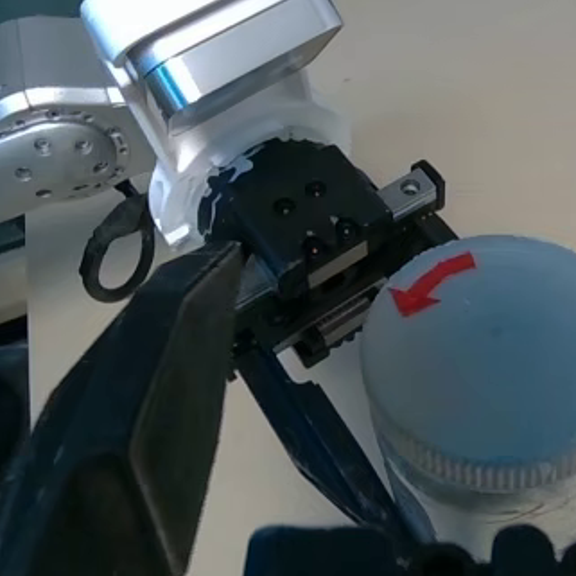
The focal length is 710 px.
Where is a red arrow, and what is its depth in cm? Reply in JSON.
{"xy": [411, 298], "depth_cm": 14.4}
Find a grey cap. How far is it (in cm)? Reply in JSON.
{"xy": [535, 404], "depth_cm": 12.4}
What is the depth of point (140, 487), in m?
0.08
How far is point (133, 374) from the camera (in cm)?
8.9
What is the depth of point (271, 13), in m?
0.17
